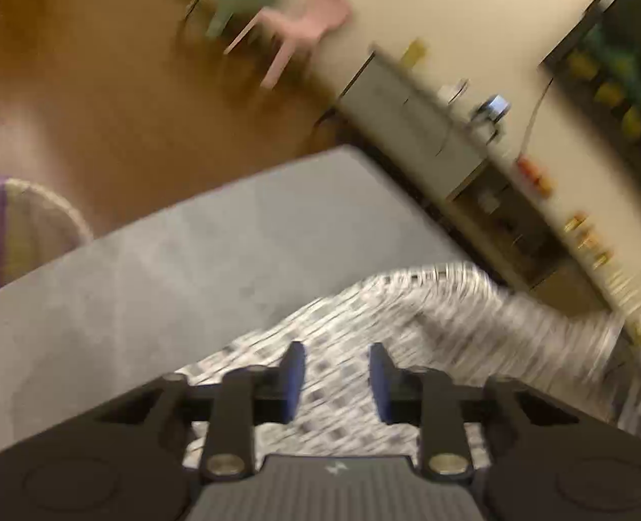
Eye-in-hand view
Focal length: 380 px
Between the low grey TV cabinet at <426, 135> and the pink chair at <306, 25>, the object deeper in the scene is the pink chair.
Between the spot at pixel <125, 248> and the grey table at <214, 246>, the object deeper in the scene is the grey table at <214, 246>.
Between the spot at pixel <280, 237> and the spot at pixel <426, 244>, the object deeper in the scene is the spot at pixel <426, 244>.
